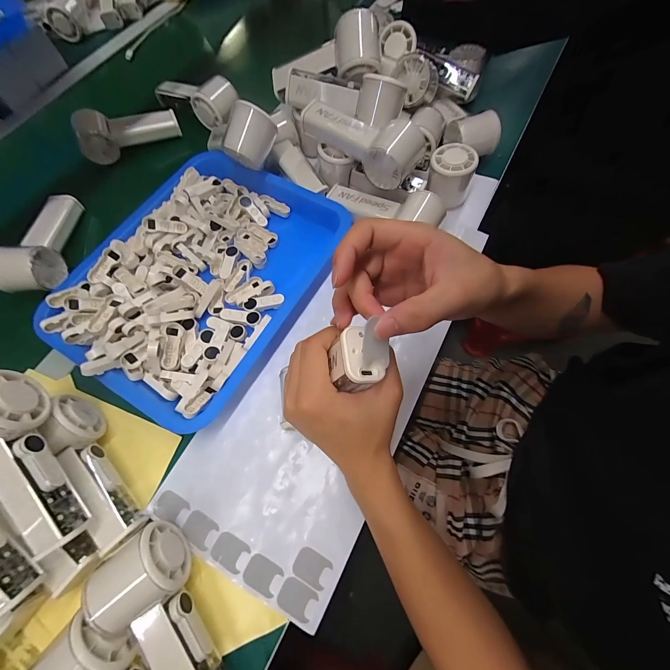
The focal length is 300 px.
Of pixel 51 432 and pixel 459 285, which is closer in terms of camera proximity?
pixel 459 285

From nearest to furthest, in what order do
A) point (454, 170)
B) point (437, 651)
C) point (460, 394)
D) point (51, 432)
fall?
point (437, 651) → point (51, 432) → point (454, 170) → point (460, 394)

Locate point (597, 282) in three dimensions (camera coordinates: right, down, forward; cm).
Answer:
(27.3, -5.4, 30.9)

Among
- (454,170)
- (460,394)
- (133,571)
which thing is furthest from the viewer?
(460,394)

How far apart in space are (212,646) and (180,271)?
1.198 ft

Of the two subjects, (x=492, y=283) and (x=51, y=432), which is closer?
(x=492, y=283)

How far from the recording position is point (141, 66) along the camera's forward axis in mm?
624

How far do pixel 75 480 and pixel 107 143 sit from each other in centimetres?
49.3

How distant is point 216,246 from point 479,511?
51.5cm

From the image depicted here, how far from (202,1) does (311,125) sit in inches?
28.68

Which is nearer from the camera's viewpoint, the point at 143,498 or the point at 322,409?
the point at 322,409

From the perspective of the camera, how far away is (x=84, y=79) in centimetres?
60.5

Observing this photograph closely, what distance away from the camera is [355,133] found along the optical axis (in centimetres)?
35.5

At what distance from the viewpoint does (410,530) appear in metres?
0.215

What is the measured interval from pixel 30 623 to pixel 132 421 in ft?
0.596

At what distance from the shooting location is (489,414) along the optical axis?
0.450m

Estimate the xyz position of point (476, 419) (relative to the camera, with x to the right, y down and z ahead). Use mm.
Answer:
(217, 130, 457)

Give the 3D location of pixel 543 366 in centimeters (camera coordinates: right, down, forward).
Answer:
(33.7, 5.1, 48.0)

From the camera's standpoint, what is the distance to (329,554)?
0.276 metres

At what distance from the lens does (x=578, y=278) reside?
1.020 feet

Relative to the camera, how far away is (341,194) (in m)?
0.398

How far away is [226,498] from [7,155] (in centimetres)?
81.6

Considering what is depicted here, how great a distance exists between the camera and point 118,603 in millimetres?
227
